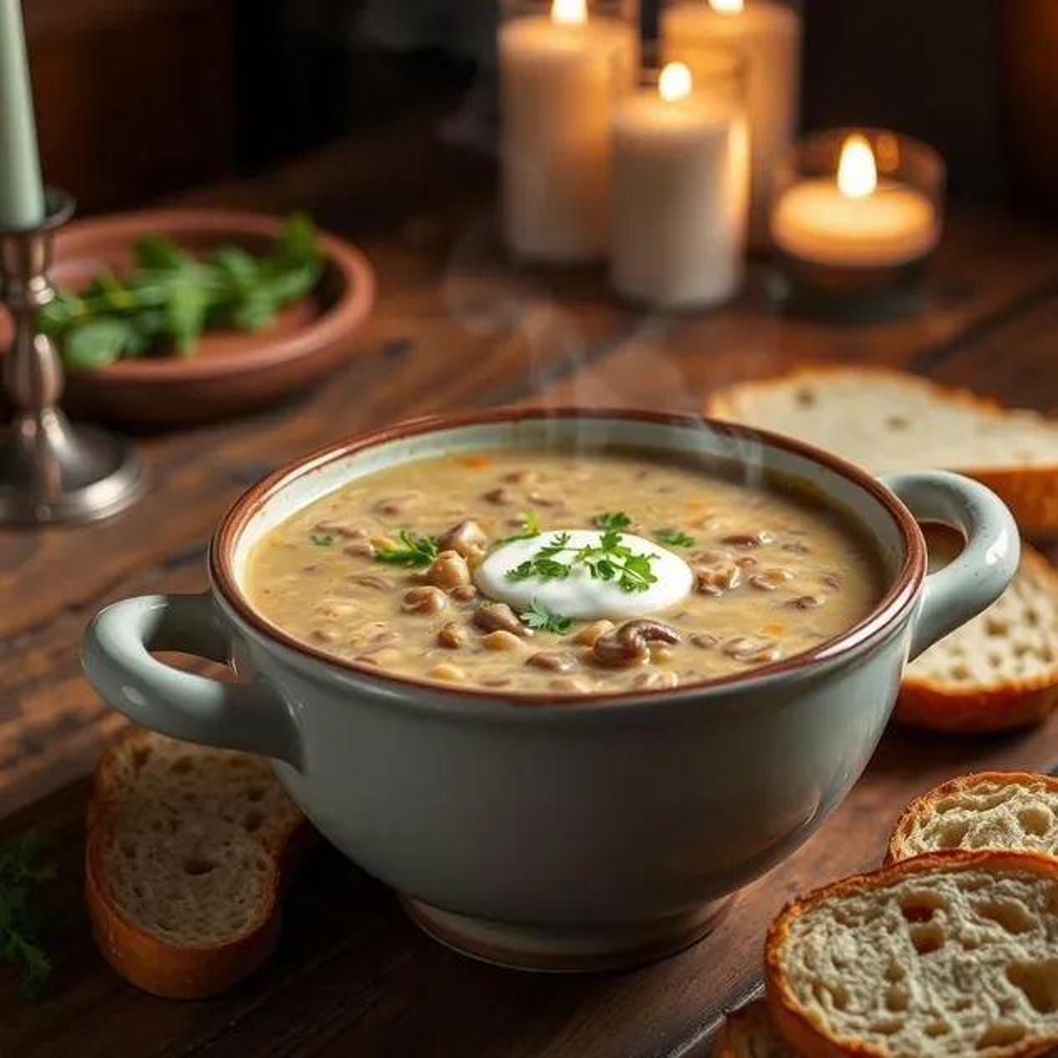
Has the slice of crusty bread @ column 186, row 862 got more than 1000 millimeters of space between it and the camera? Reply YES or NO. NO
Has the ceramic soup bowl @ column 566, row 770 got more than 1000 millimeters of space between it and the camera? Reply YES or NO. NO
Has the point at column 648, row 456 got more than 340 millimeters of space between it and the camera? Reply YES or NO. YES
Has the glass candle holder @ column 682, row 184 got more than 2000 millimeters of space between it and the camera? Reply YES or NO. NO
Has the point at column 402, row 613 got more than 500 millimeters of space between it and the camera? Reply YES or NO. YES
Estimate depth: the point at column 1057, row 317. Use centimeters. 103.6 centimeters
